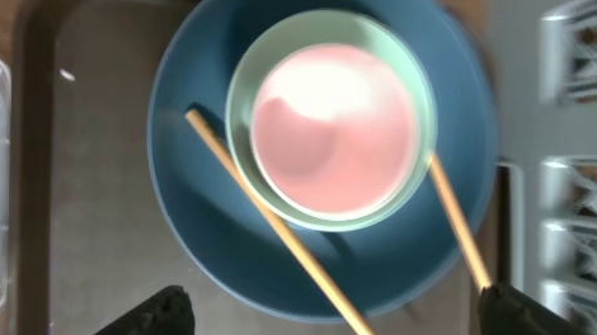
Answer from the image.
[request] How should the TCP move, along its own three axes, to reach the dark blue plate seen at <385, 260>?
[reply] 3.3 centimeters right, 9.8 centimeters down, 13.4 centimeters forward
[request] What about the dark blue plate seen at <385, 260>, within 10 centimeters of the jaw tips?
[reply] nope
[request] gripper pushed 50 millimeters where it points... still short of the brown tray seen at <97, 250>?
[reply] yep
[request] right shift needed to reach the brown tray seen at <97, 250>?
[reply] nope
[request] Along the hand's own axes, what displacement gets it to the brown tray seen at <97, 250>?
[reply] 13.3 centimeters left, 7.5 centimeters down, 11.4 centimeters forward
